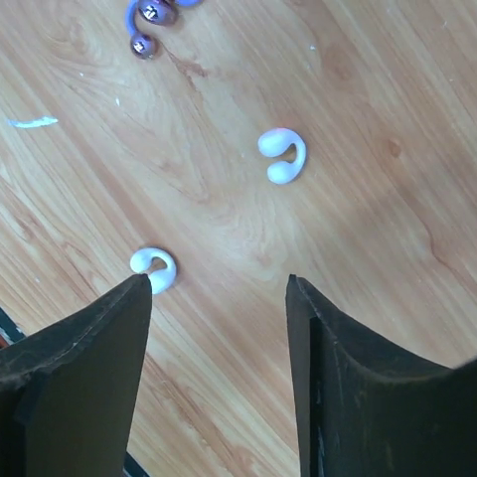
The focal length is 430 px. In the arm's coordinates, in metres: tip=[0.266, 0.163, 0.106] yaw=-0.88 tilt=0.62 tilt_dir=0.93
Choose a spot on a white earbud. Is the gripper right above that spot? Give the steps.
White earbud: pixel (276, 139)
Spot straight below the gripper: (250, 223)
Offset right in the image ≈ 0.015 m
Offset up in the image ≈ 0.046 m
Image right, in the arm's axes = (cos(yaw), sin(yaw)) = (cos(-0.88), sin(-0.88)) = (0.637, -0.771)
Image up, in the arm's axes = (-sin(yaw), cos(yaw)) = (0.771, 0.637)
Move = offset right × image right + offset up × image up = 0.015 × (0.637, -0.771) + 0.046 × (0.771, 0.637) = (0.045, 0.018) m
Target = tip + move = (0.266, 0.163) + (0.045, 0.018) = (0.311, 0.181) m
Length of the move = √(0.045² + 0.018²) = 0.048 m
Lined up (within 0.02 m)? 0.048 ≥ 0.02, so no
